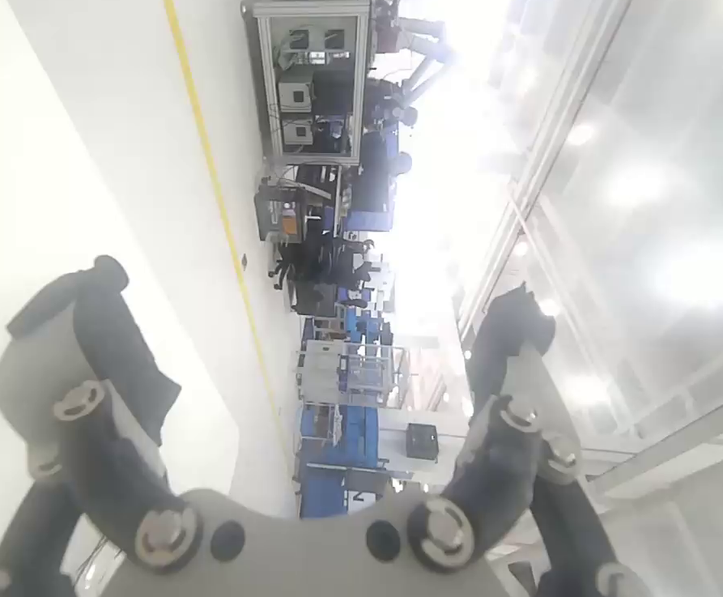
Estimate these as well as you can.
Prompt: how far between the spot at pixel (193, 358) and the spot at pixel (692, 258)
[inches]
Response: 186.3 inches

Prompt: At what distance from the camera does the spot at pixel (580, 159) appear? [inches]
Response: 204.5 inches

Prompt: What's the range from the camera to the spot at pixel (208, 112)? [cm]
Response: 206.4 centimetres

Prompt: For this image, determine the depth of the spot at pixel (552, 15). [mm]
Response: 5642 millimetres

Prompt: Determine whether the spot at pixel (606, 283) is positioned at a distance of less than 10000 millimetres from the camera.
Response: yes

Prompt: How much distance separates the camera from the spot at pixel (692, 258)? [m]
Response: 3.873 metres

